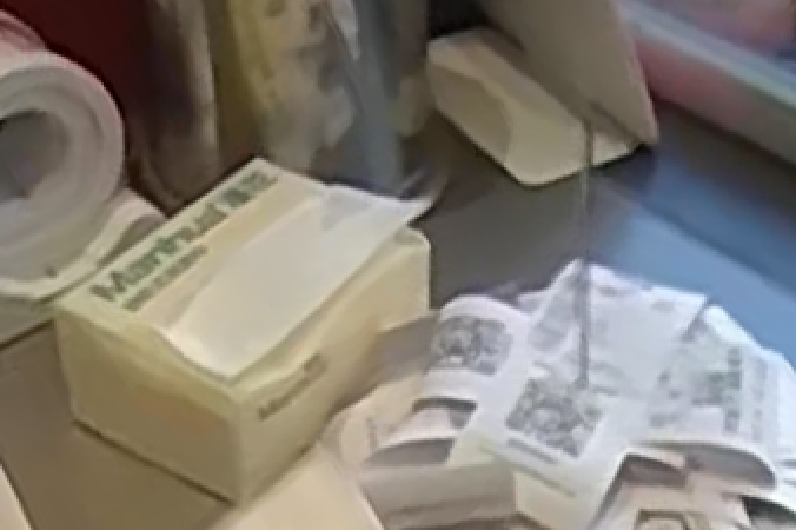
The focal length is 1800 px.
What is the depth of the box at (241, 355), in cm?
68.7
